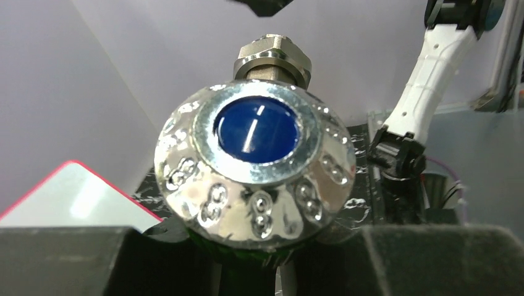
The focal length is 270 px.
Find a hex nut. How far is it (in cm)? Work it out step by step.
Position in the image: (272, 50)
Opposite edges: (239, 54), (310, 64)
Size in pixels = sqrt((310 - 239)**2 + (64 - 54)**2) = 72 px
Actual size ~ 3.6 cm
Distance from the camera = focal length * actual size / size in pixels = 270 * 3.6 / 72 = 13.5 cm
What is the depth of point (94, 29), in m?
0.79
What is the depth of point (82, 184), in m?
0.58
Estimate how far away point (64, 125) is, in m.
0.70
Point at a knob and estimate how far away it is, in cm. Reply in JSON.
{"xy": [245, 194], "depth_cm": 3.9}
